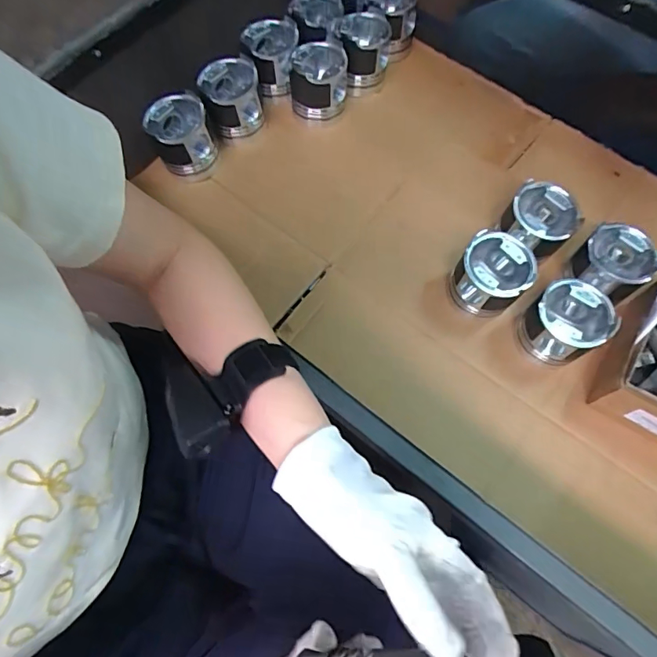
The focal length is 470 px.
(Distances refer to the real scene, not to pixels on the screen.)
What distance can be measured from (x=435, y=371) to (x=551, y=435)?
0.598ft

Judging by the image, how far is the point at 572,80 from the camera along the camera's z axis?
0.91 meters

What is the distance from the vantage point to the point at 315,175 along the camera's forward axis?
84.4cm

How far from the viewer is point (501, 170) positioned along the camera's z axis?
0.88m

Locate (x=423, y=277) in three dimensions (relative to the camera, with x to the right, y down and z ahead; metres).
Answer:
(0.151, -0.080, 0.744)

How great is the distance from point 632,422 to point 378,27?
0.77 meters

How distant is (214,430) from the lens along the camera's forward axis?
30.9cm

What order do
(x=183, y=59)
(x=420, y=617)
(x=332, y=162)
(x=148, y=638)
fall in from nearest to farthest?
(x=420, y=617) → (x=148, y=638) → (x=183, y=59) → (x=332, y=162)

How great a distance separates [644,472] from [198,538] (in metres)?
0.58

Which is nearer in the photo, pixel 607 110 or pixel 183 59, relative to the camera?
pixel 183 59

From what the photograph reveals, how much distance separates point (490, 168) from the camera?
88.5cm

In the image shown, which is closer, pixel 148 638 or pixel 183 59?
pixel 148 638

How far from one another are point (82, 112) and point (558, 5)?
81.7 centimetres

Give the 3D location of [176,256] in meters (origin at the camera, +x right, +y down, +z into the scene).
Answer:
(-0.119, -0.056, 0.369)

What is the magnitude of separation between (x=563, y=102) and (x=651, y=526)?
0.79 meters

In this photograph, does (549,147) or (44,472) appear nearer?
(44,472)

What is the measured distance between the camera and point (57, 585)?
0.29 m

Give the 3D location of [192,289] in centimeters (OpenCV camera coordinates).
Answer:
(-10.6, -3.0, 36.8)

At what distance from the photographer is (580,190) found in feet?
2.86

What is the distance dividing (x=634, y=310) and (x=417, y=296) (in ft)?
1.03

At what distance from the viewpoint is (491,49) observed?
949mm

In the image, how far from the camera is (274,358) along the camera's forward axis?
0.34 m

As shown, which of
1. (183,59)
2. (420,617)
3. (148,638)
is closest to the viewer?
(420,617)
